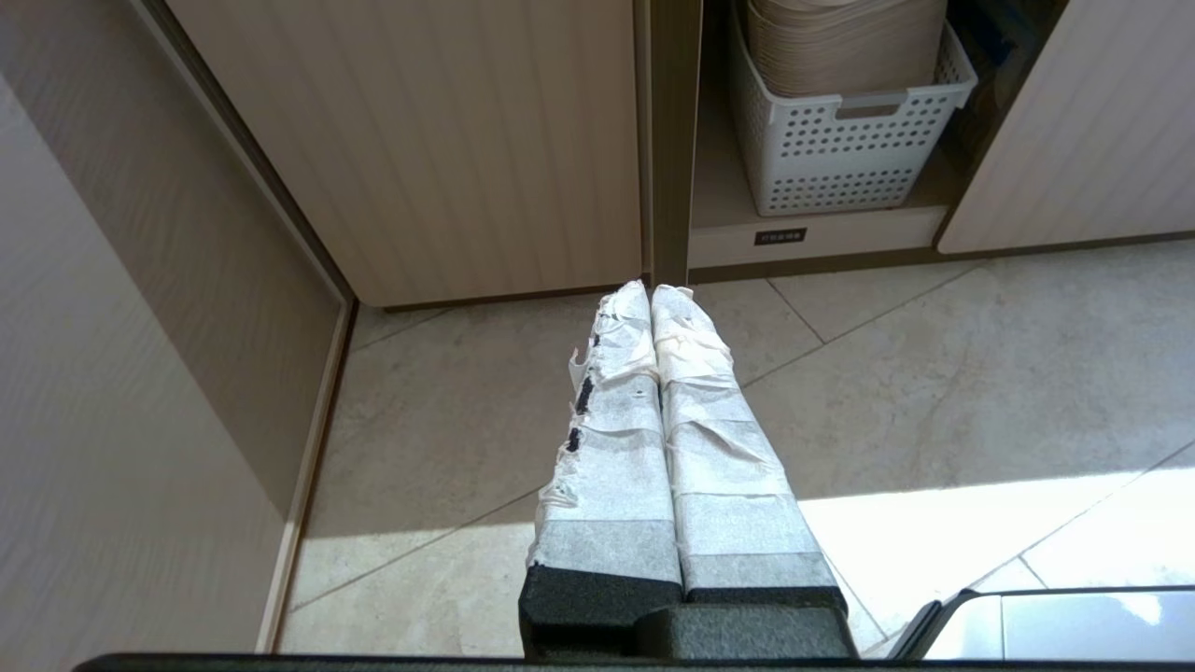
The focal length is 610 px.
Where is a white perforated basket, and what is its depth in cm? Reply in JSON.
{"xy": [832, 164], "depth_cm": 81.3}
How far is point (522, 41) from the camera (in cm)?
58.2
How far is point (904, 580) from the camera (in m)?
0.669
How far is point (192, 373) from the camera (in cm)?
58.7
